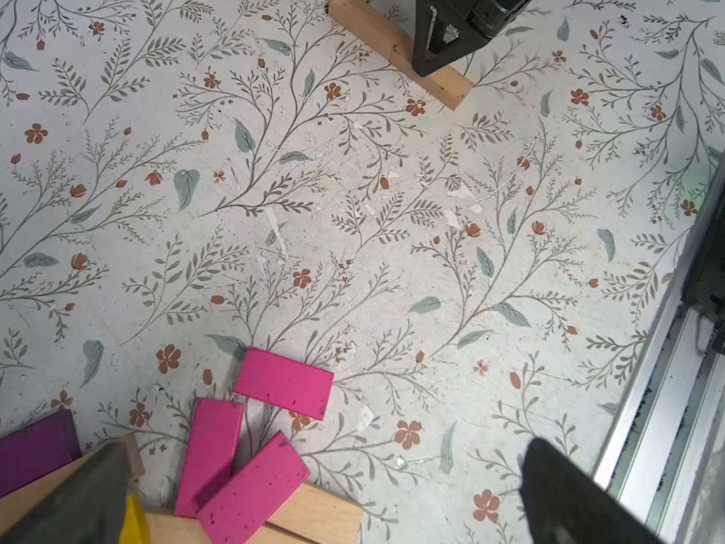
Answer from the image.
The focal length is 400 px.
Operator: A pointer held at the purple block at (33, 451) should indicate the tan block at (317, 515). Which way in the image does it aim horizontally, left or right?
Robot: right
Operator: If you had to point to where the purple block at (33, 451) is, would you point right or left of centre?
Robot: left
